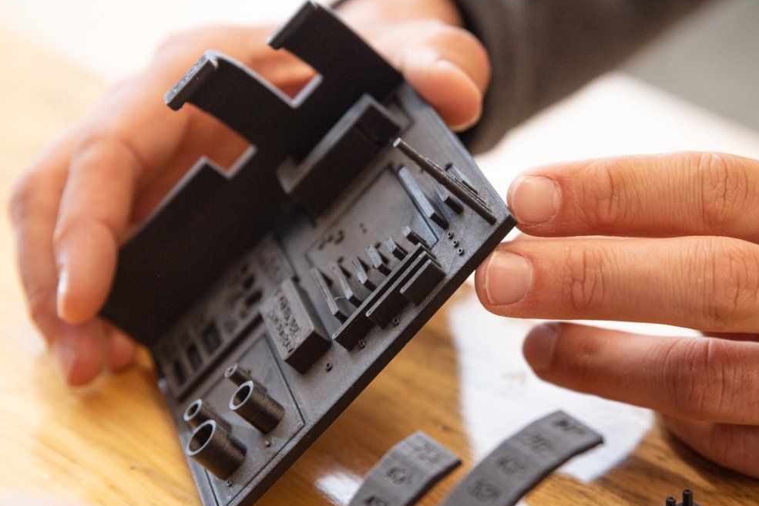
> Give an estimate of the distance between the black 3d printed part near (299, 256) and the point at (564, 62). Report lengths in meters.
0.220 metres.
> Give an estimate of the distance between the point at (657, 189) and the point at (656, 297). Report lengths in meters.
0.028 metres.
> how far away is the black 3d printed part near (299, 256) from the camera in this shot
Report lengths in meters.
0.471 metres.
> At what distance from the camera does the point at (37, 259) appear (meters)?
0.514 metres.
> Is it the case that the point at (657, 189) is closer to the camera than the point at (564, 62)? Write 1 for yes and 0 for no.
1
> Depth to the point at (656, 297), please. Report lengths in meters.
0.436 metres.
